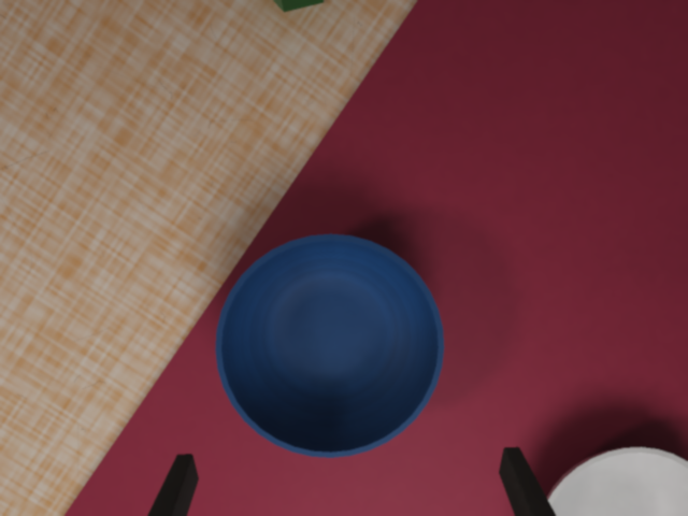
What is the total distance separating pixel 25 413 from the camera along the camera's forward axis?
0.250 m

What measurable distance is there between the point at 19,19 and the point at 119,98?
64 millimetres

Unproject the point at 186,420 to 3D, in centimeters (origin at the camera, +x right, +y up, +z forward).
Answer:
(-9.1, -9.4, 25.2)

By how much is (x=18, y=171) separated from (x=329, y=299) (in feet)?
0.601

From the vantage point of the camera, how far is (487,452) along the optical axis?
0.260 meters

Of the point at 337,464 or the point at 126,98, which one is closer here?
the point at 126,98

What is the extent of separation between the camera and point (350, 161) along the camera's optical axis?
0.242 meters

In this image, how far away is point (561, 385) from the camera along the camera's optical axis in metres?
0.258

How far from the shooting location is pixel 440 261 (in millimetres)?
249

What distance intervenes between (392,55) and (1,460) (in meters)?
0.319

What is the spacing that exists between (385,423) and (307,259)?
95 millimetres

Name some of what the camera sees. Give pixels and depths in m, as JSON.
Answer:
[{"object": "bowl", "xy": [329, 345], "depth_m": 0.247}]

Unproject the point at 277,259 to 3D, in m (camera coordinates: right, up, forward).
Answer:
(-0.033, -0.001, 0.220)

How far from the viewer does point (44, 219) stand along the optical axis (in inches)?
9.48

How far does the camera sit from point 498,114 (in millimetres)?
243

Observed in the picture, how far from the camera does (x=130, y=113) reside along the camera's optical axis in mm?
238
